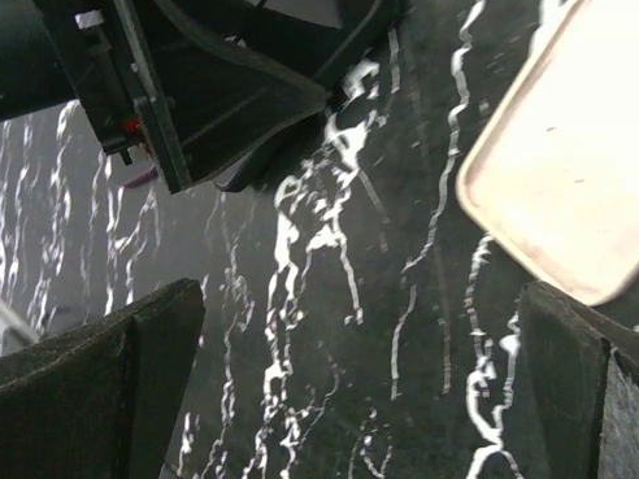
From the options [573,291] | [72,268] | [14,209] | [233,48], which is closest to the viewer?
[573,291]

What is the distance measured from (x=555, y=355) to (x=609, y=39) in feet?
0.414

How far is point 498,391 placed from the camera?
0.219 m

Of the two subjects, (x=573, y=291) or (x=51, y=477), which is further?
(x=573, y=291)

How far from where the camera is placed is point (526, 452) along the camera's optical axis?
0.690ft

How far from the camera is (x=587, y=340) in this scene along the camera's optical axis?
0.095 metres

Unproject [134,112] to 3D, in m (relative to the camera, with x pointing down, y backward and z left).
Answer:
(-0.050, -0.229, 0.072)

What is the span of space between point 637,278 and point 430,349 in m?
0.093

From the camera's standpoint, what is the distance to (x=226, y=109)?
237 millimetres

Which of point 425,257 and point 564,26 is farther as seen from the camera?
point 425,257

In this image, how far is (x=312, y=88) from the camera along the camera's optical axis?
257 millimetres

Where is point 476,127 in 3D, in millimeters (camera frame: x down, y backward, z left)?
(-46, -224, -64)

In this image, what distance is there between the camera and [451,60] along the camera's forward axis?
23.2 cm

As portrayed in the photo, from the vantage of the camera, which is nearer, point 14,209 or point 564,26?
point 564,26

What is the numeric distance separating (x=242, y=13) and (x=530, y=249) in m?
0.205

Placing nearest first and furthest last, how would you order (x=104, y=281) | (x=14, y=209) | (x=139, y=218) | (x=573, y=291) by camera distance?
(x=573, y=291)
(x=139, y=218)
(x=104, y=281)
(x=14, y=209)

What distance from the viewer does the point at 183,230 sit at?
0.386m

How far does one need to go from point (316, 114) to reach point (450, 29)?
3.43 inches

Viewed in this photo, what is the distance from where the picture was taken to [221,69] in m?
0.224

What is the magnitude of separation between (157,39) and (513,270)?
0.509 ft

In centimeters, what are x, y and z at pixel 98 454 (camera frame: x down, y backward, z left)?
(3.6, -10.0, 3.7)

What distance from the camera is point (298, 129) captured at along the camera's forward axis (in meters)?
0.303

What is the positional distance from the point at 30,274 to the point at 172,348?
52.5cm
